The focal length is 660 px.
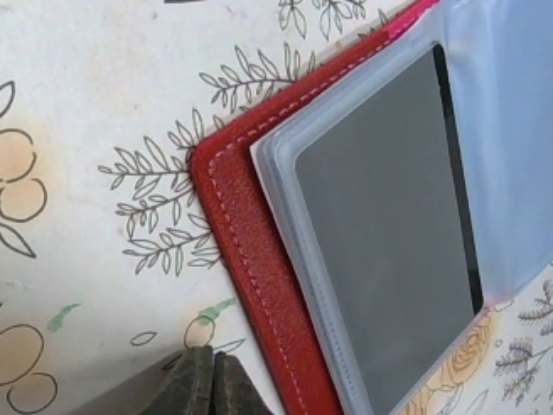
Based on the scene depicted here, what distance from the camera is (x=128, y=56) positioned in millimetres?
122

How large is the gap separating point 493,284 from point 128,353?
121 millimetres

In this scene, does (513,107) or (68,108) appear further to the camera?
(513,107)

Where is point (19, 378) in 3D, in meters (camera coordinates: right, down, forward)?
(-0.049, 0.032, 0.119)

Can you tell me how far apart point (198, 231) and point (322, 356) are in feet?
0.165

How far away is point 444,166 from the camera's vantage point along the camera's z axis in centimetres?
17.6

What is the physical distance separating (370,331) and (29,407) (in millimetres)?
86

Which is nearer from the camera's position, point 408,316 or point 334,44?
point 334,44

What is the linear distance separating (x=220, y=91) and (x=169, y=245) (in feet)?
0.107

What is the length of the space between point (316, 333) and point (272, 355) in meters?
0.013

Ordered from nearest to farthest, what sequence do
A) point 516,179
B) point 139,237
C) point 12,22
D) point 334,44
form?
point 12,22, point 139,237, point 334,44, point 516,179

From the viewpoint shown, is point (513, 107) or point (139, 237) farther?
point (513, 107)

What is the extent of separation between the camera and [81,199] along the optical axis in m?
0.121

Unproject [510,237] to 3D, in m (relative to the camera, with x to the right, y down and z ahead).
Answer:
(0.070, 0.009, 0.206)

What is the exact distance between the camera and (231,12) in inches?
5.29

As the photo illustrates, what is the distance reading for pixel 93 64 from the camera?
0.117 metres

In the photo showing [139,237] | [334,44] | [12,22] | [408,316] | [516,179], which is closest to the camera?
[12,22]

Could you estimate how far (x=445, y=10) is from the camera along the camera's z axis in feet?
0.548

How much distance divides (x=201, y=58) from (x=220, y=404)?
0.218ft

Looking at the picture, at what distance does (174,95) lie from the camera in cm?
12.9

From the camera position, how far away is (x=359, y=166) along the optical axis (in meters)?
0.153

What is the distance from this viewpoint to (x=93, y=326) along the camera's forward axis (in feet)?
0.418

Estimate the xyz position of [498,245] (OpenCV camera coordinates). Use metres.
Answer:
(0.066, 0.012, 0.202)
